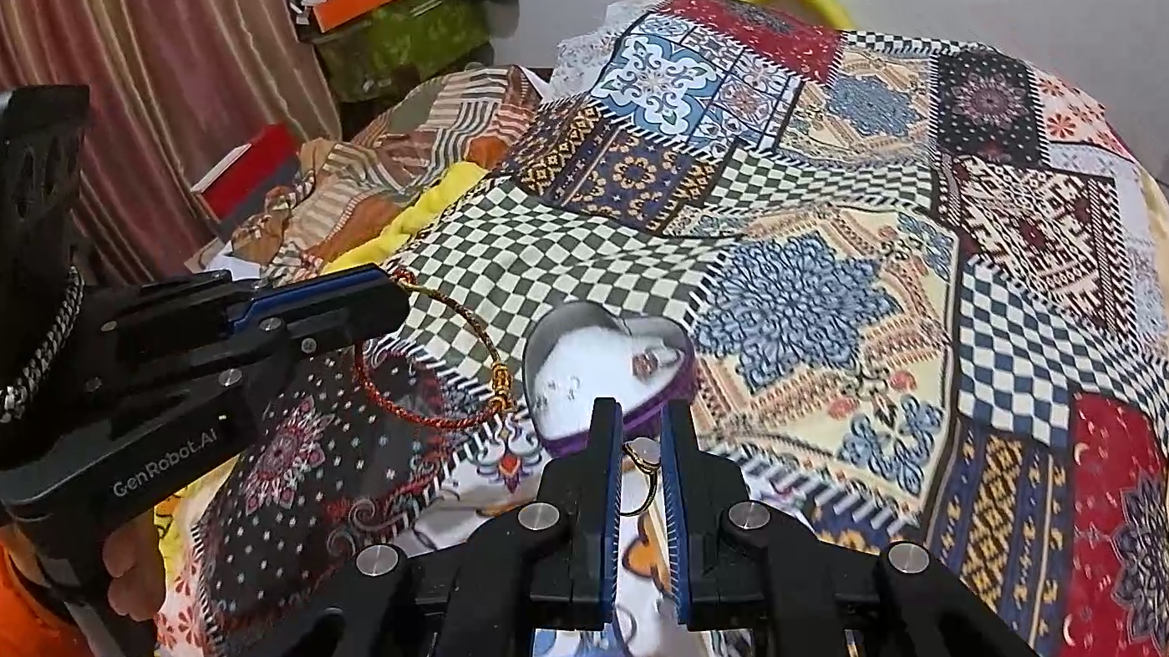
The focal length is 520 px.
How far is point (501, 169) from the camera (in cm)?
54.5
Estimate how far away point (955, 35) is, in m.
0.994
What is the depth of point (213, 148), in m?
1.268
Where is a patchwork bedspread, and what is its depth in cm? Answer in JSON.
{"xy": [857, 255], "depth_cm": 34.0}
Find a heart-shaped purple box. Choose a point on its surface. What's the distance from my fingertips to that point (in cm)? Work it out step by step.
Where the fingertips would meet: at (634, 432), depth ~ 12.9 cm
Heart-shaped purple box: at (602, 381), depth ~ 29.1 cm
Ahead = object depth - fingertip depth = 29.1 - 12.9 = 16.2 cm
Right of the fingertips ~ -1.7 cm
Down from the fingertips ~ 1.5 cm
Total distance = sqrt(ahead**2 + right**2 + down**2) = sqrt(16.2**2 + (-1.7)**2 + 1.5**2) = 16.4 cm
